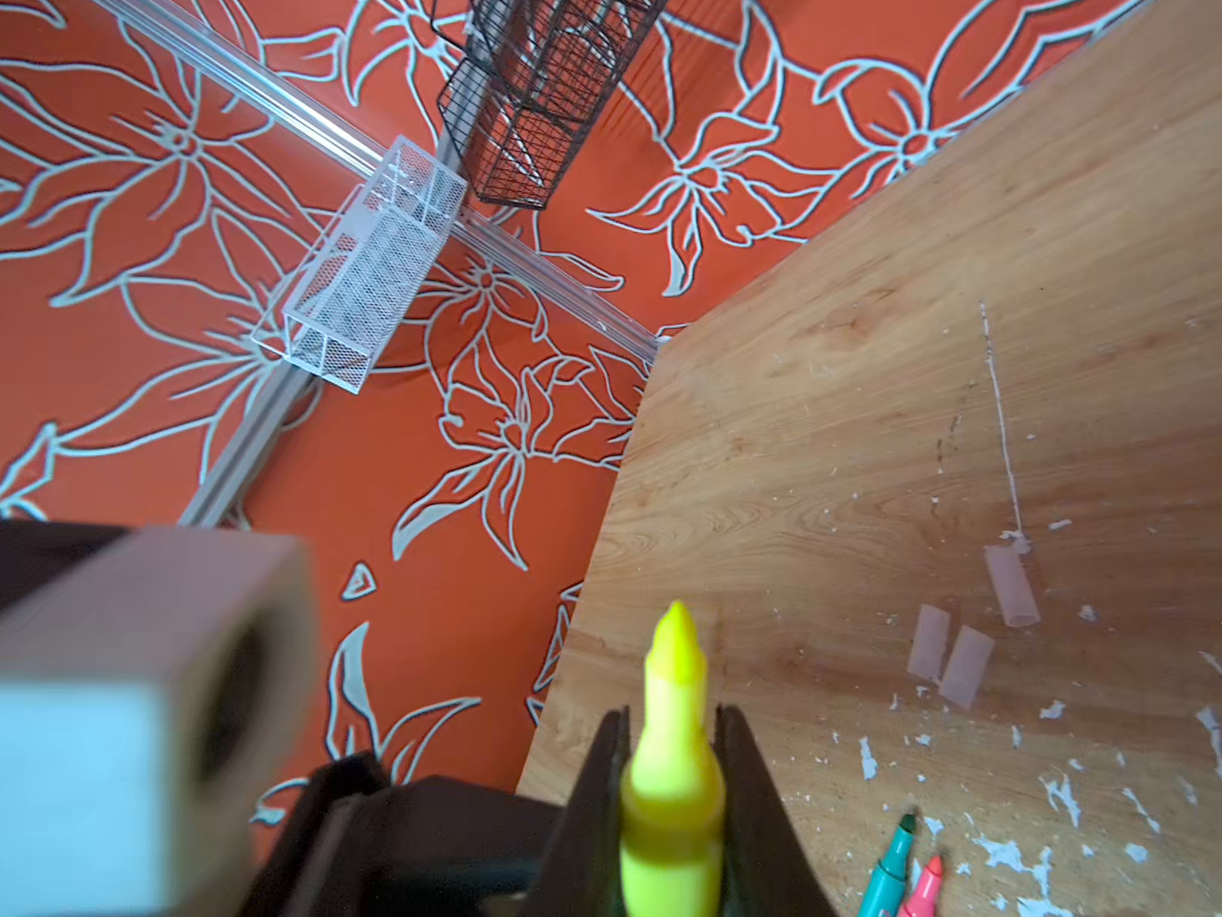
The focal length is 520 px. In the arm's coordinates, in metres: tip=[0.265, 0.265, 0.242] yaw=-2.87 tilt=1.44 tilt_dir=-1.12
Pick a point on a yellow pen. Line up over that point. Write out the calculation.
Yellow pen: at (671, 793)
Where the gripper would land: (667, 734)
Offset right in the picture ≈ 0.016 m
Offset up in the picture ≈ -0.015 m
Picture right, in the arm's axes = (cos(yaw), sin(yaw)) = (cos(-2.87), sin(-2.87)) = (-0.963, -0.268)
Picture up, in the arm's axes = (-sin(yaw), cos(yaw)) = (0.268, -0.963)
Move = offset right × picture right + offset up × picture up = 0.016 × (-0.963, -0.268) + (-0.015) × (0.268, -0.963) = (-0.019, 0.010) m
New position = tip + move = (0.265, 0.265) + (-0.019, 0.010) = (0.246, 0.275) m
Distance to move = √((-0.019)² + 0.010²) = 0.021 m
Already lined up (within 0.02 m)? 0.021 ≥ 0.02, so no
